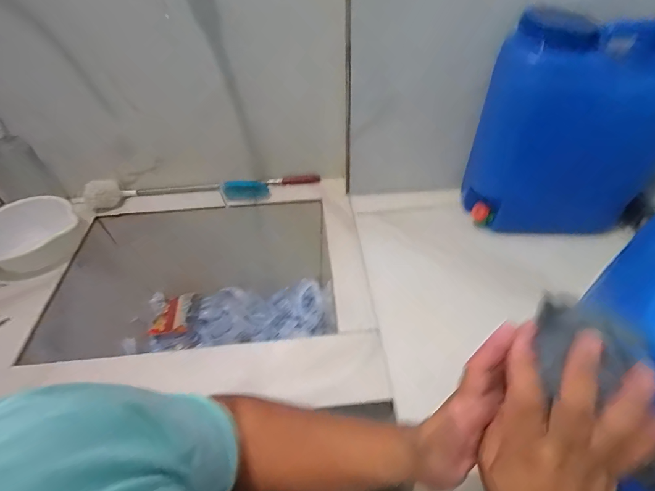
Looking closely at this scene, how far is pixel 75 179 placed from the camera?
38.41 inches

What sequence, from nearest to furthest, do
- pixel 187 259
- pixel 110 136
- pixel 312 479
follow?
pixel 312 479 → pixel 110 136 → pixel 187 259

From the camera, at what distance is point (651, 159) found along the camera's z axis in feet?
2.223

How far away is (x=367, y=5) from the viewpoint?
67.2cm

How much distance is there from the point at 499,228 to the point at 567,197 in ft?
0.474

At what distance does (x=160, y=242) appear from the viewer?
0.977 meters

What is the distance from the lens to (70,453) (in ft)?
0.652

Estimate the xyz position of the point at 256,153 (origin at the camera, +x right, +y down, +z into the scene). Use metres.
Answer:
(-0.197, -0.257, 1.012)

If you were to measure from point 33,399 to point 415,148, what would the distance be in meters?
0.861

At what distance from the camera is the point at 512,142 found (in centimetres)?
72.7

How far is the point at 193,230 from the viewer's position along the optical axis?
991mm

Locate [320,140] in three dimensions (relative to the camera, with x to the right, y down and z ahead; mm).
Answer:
(-20, -314, 1082)

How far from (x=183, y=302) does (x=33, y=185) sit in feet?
1.639

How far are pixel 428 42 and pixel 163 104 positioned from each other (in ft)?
2.146

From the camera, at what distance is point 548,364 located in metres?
0.266

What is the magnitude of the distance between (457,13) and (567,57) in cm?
25.7

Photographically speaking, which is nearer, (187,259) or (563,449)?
(563,449)

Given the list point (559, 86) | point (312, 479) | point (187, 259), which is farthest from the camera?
point (187, 259)

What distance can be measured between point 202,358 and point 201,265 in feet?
1.571

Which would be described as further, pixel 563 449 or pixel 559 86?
pixel 559 86

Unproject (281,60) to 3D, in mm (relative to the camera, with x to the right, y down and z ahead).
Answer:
(-102, -413, 809)

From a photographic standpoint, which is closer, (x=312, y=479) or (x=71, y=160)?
(x=312, y=479)

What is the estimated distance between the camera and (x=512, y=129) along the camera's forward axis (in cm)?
71.5
